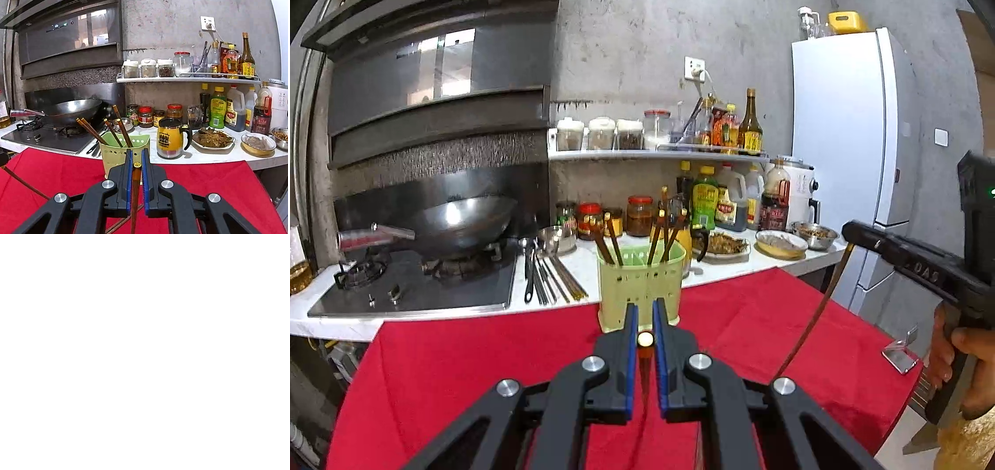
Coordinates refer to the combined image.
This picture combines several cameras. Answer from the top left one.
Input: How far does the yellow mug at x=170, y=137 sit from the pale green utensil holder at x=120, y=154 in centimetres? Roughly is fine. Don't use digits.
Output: Twenty centimetres.
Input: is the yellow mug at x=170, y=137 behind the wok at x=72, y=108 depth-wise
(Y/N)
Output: N.
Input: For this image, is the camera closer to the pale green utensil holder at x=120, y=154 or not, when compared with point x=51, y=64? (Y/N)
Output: Y.
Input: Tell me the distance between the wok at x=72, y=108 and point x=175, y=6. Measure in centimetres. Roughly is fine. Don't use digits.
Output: Eighty-nine centimetres.
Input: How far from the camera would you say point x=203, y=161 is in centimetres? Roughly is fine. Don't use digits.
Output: Fifty-two centimetres.
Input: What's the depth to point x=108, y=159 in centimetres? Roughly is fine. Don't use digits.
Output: Forty-two centimetres.
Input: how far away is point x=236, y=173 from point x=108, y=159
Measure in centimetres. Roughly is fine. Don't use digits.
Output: Forty-two centimetres.
